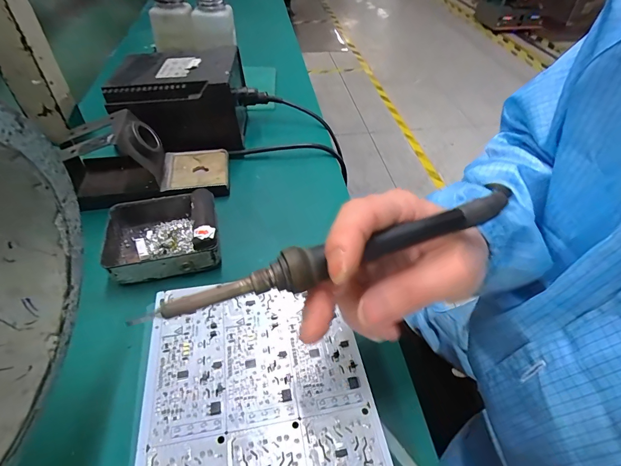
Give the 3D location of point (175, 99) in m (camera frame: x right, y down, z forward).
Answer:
(-0.146, -0.144, 0.384)

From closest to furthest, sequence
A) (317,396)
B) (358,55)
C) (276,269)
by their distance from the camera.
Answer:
1. (276,269)
2. (317,396)
3. (358,55)

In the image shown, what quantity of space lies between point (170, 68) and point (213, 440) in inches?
15.18

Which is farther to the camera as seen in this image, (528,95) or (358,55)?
(358,55)

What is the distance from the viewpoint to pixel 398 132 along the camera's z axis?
6.087 feet

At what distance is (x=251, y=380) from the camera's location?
0.728 ft

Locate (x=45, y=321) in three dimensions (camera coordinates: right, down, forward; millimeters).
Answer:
(-146, 49, 195)

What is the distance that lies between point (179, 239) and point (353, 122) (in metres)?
1.73

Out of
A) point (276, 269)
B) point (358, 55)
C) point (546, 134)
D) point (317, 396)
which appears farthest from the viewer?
point (358, 55)

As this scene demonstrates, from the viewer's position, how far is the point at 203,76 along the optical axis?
0.38m

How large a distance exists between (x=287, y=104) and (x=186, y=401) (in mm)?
389

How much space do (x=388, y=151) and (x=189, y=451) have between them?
1668mm

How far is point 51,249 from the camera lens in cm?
18.9

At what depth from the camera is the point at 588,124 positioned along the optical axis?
0.24m

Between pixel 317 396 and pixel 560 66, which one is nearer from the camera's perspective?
pixel 317 396

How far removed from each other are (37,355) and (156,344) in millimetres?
64

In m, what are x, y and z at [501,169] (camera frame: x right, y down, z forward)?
(0.159, -0.053, 0.295)

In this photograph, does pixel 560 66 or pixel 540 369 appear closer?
pixel 540 369

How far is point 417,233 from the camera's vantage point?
0.19 metres

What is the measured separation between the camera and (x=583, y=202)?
24.1 centimetres

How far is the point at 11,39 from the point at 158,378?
1.147 ft

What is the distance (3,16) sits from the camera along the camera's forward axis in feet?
1.06

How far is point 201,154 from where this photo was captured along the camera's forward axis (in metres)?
0.41
